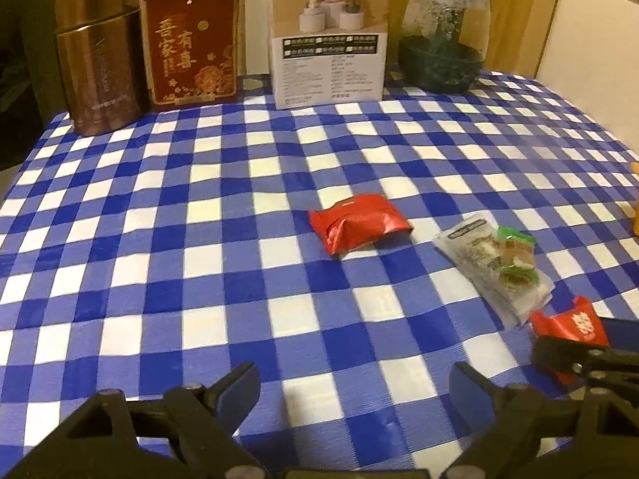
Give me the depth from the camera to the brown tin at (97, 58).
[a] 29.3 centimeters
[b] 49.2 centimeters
[a] 29.3 centimeters
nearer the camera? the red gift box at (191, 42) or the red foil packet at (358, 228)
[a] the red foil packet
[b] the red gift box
[a] the red foil packet
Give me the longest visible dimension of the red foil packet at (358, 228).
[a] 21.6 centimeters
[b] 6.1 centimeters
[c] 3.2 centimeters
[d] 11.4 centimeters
[b] 6.1 centimeters
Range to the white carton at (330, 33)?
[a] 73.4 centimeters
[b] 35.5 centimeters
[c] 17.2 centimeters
[b] 35.5 centimeters
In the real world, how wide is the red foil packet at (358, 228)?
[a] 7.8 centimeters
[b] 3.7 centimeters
[b] 3.7 centimeters
